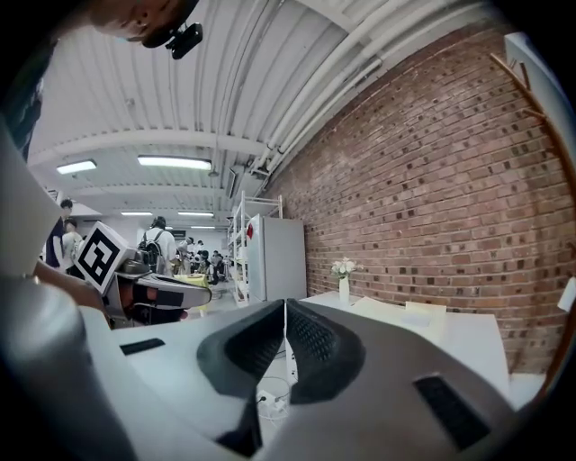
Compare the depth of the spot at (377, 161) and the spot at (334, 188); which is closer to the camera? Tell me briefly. The spot at (377, 161), it seems.
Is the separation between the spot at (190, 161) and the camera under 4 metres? yep
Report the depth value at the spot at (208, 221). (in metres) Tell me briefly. Maybe 3.79 metres.
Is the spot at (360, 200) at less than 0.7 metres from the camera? nope
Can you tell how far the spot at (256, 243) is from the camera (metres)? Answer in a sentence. The camera is 1.26 metres from the spot at (256, 243).
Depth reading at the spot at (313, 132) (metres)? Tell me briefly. About 1.44 metres.
